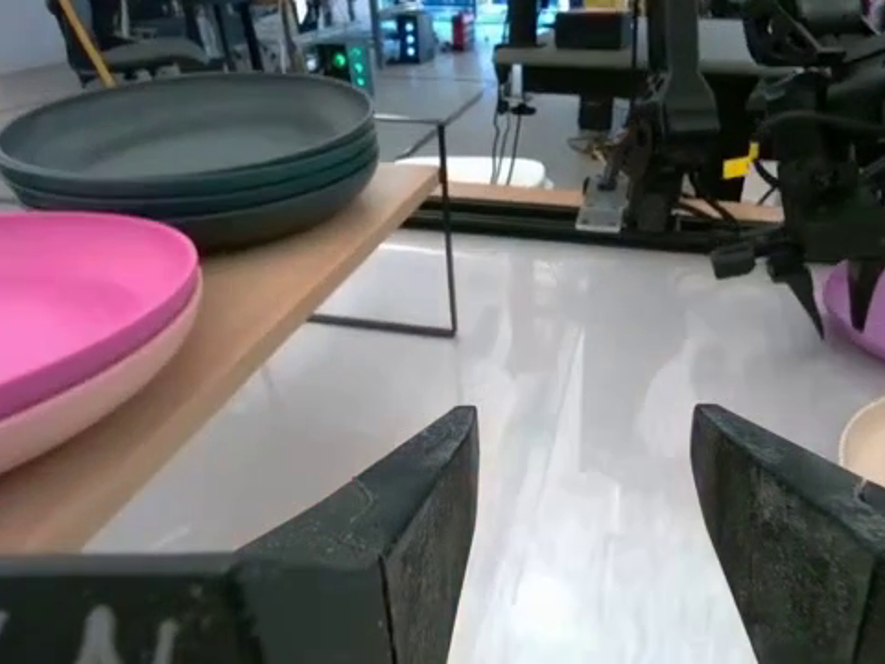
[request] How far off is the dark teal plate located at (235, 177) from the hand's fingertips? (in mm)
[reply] 243 millimetres
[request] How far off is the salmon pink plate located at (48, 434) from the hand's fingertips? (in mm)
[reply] 155 millimetres
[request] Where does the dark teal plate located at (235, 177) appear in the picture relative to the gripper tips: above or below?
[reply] above
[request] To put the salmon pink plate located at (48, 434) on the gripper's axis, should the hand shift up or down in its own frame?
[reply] down
